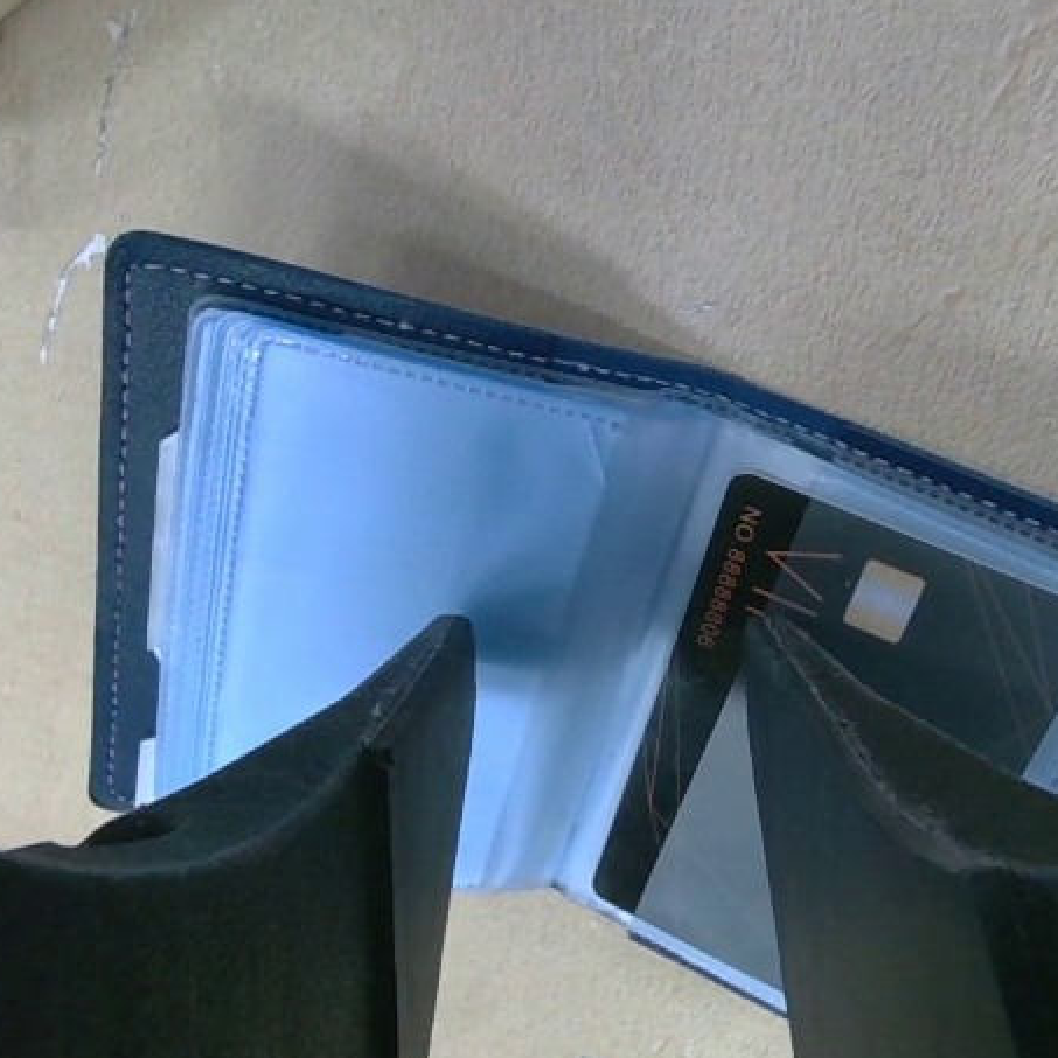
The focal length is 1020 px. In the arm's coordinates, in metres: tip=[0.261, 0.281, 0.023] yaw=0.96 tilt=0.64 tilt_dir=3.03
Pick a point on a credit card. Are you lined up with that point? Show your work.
Credit card: pixel (961, 641)
Going straight down, the gripper lands at: (619, 621)
Error right in the picture ≈ 0.049 m
Error up in the picture ≈ 0.003 m
Picture right, in the arm's axes = (cos(yaw), sin(yaw)) = (cos(0.96), sin(0.96)) = (0.574, 0.819)
Picture up, in the arm's axes = (-sin(yaw), cos(yaw)) = (-0.819, 0.574)
Move = error right × picture right + error up × picture up = 0.049 × (0.574, 0.819) + 0.003 × (-0.819, 0.574) = (0.026, 0.042) m
Target = tip + move = (0.261, 0.281) + (0.026, 0.042) = (0.287, 0.323) m
Length of the move = √(0.026² + 0.042²) = 0.049 m
Lined up (within 0.02 m)? 0.049 ≥ 0.02, so no
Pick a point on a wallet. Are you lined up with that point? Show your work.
Wallet: pixel (391, 461)
Going straight down, the gripper lands at: (619, 621)
Error right in the picture ≈ -0.028 m
Error up in the picture ≈ 0.026 m
Picture right, in the arm's axes = (cos(yaw), sin(yaw)) = (cos(0.96), sin(0.96)) = (0.574, 0.819)
Picture up, in the arm's axes = (-sin(yaw), cos(yaw)) = (-0.819, 0.574)
Move = error right × picture right + error up × picture up = -0.028 × (0.574, 0.819) + 0.026 × (-0.819, 0.574) = (-0.037, -0.008) m
Target = tip + move = (0.261, 0.281) + (-0.037, -0.008) = (0.224, 0.273) m
Length of the move = √((-0.037)² + (-0.008)²) = 0.038 m
Lined up (within 0.02 m)? 0.038 ≥ 0.02, so no
